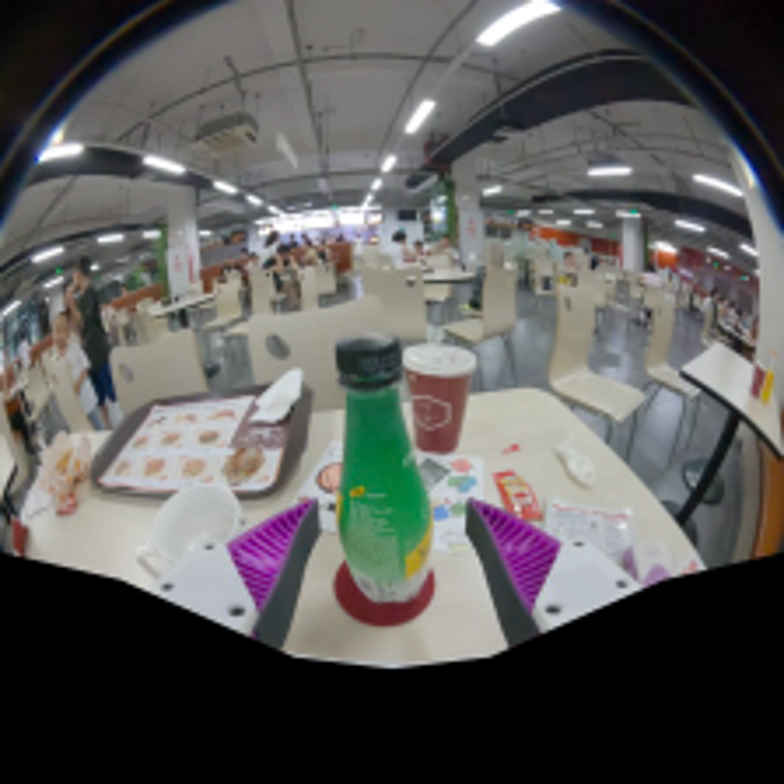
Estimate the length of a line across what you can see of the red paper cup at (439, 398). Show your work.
Physical span ≈ 14.0 cm
Endpoints: (439, 344), (439, 453)
Apparent span = 453 - 344 = 109 px
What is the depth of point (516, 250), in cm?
577.0
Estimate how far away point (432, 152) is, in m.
4.691
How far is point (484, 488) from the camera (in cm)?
33.5
